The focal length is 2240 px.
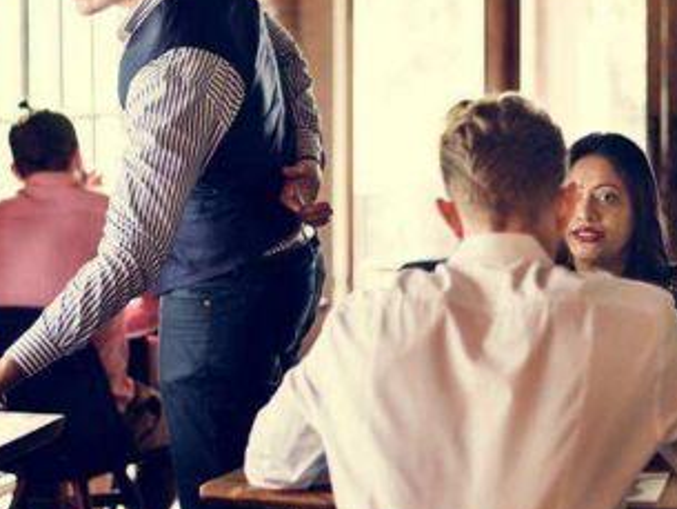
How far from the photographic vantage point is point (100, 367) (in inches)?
232

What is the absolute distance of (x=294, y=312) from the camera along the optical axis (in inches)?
168

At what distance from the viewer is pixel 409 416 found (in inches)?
112

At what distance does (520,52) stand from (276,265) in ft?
23.3

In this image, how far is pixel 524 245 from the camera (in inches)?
115

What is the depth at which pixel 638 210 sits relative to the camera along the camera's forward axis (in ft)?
16.4

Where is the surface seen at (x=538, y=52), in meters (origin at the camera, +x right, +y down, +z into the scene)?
(1.01, -1.03, 11.44)

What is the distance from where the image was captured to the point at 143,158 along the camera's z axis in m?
4.04

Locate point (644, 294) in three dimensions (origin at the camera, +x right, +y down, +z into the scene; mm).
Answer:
(388, 51, 2864)

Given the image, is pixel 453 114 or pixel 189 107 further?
pixel 189 107

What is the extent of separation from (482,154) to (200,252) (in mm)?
1286

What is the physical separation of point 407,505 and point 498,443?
145 mm

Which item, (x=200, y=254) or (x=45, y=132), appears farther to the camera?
(x=45, y=132)

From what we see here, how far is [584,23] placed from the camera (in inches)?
444

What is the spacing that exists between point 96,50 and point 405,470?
22.1 ft

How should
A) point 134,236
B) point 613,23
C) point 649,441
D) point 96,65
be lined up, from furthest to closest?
point 613,23 → point 96,65 → point 134,236 → point 649,441

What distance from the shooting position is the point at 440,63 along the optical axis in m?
11.4

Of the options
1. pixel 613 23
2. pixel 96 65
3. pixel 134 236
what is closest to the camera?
pixel 134 236

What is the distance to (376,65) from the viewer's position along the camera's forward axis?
1143 centimetres

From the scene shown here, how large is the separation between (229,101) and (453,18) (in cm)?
733

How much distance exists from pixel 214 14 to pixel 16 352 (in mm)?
733

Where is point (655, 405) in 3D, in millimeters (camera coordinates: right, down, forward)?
(405, 193, 2888)

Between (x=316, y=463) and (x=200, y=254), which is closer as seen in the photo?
(x=316, y=463)
